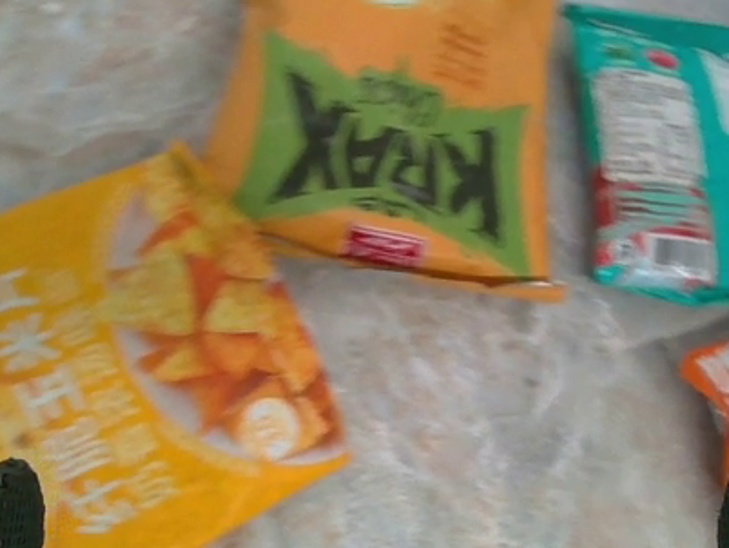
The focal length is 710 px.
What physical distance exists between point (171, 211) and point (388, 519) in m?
0.137

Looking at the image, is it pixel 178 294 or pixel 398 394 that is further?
pixel 398 394

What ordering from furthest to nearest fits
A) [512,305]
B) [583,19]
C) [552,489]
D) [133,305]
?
[583,19] > [512,305] > [552,489] > [133,305]

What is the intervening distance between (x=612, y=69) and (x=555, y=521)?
20.6cm

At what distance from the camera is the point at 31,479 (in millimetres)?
96

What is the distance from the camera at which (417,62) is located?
0.951 feet

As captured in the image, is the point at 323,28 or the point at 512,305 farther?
the point at 512,305

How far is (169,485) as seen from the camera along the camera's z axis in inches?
8.94

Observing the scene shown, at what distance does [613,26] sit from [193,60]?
0.207 metres

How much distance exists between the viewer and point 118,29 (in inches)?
11.55

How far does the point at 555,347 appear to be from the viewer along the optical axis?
1.014 feet

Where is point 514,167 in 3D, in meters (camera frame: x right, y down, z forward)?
(0.065, -0.046, 0.308)

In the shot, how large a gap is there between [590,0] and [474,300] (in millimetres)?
198

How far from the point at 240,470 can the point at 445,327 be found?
10.5 centimetres

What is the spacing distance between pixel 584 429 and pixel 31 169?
0.800ft

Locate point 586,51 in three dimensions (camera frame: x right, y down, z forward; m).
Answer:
(0.108, -0.108, 0.340)

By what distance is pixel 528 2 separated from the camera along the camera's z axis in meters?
0.322

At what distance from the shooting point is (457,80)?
30.2 cm

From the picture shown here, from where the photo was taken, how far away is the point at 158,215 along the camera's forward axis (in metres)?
0.246

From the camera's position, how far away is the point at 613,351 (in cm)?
31.8

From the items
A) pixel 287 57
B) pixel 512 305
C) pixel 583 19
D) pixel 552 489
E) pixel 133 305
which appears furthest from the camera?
pixel 583 19

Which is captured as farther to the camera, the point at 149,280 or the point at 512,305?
the point at 512,305

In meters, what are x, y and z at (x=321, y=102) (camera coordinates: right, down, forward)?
(-0.016, -0.065, 0.270)
